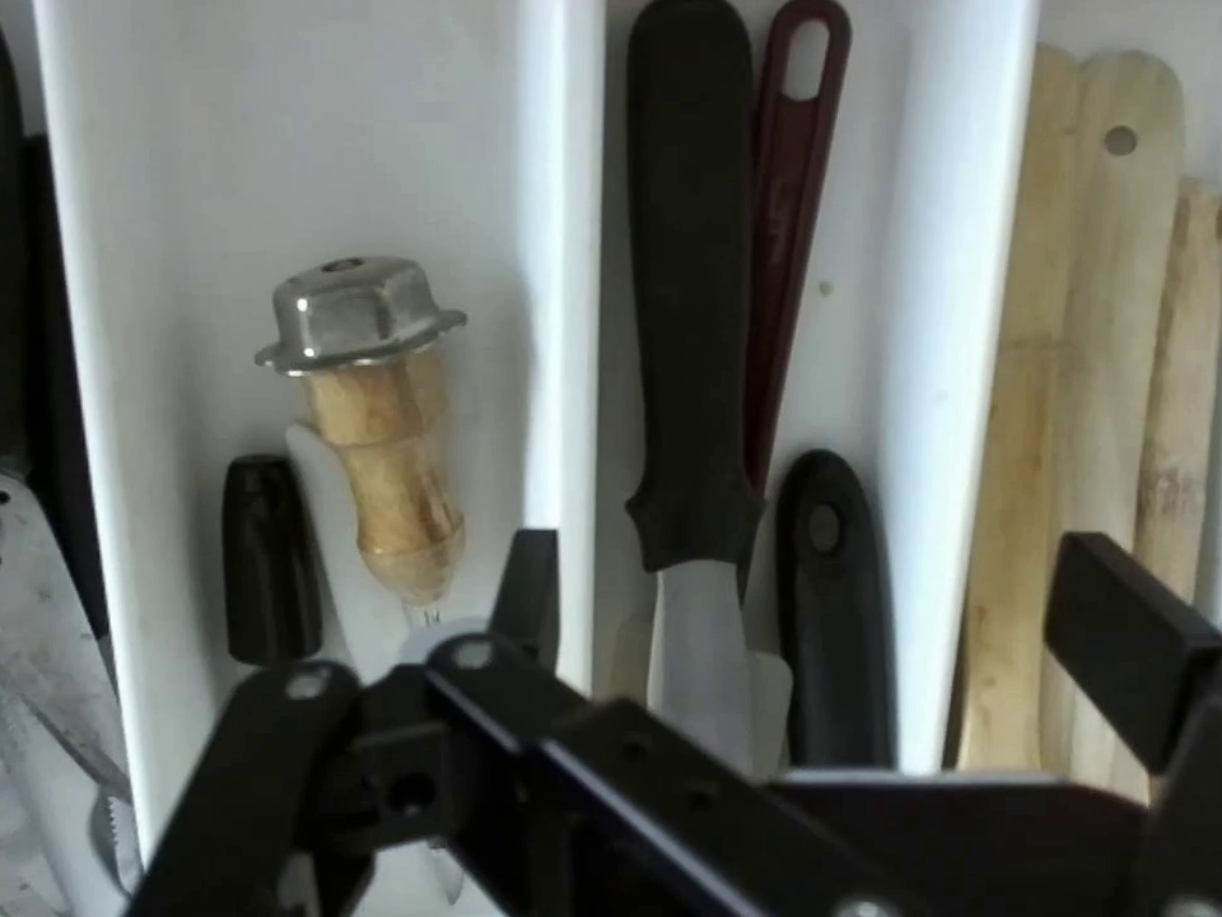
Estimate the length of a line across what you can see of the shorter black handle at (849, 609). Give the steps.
True span ≈ 3.1 cm
Endpoints: (777, 613), (891, 608)
Apparent span = √((891 − 777)² + (613 − 608)²) = 114 px
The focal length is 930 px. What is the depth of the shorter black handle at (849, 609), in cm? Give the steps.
Depth = focal length × true span / apparent span = 930 × 3.1 / 114 = 25.3 cm
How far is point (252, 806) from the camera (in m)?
0.088
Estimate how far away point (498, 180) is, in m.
0.223
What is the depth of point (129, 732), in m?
0.206
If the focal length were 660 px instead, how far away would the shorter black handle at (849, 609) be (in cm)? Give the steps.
Depth = focal length × true span / apparent span = 660 × 3.1 / 114 = 17.9 cm
